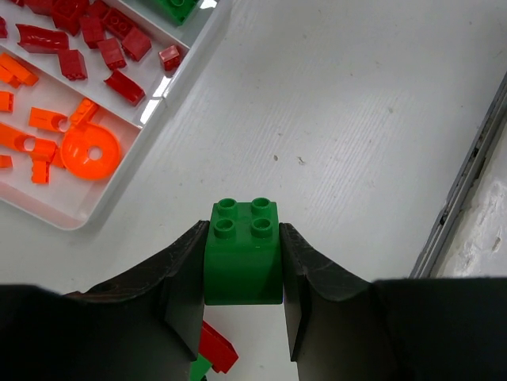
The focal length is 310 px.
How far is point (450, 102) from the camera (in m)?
0.361
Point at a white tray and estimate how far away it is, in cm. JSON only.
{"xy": [67, 202], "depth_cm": 27.6}
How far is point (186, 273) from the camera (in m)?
0.097
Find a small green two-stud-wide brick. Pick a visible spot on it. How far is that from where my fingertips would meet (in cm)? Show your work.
Where the fingertips would meet: at (243, 228), depth ~ 14.9 cm
Small green two-stud-wide brick: at (242, 255), depth ~ 12.4 cm
Forward = object depth - fingertip depth = 12.4 - 14.9 = -2.5 cm
Right of the fingertips ~ 0.0 cm
Down from the fingertips ~ 0.8 cm
Total distance = sqrt(forward**2 + right**2 + down**2) = sqrt((-2.5)**2 + 0.0**2 + 0.8**2) = 2.6 cm
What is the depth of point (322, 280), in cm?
7.8
